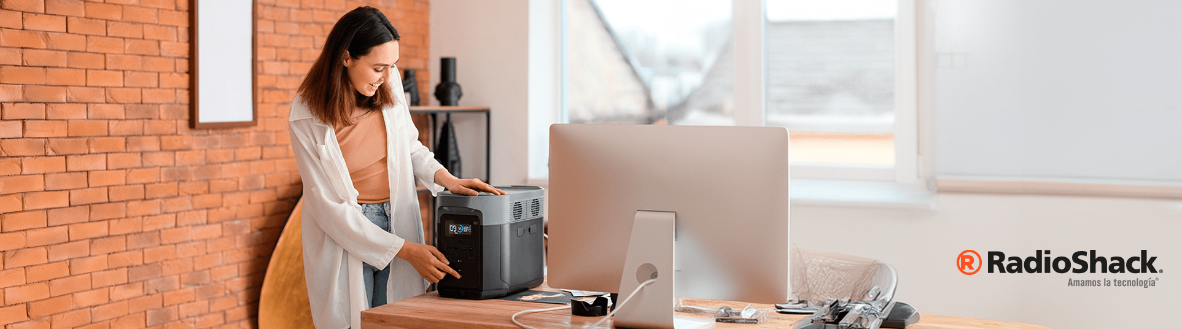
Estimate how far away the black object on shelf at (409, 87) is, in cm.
409.4
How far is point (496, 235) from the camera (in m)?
2.09
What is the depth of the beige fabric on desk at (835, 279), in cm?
273.4
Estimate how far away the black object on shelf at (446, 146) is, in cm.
414.5
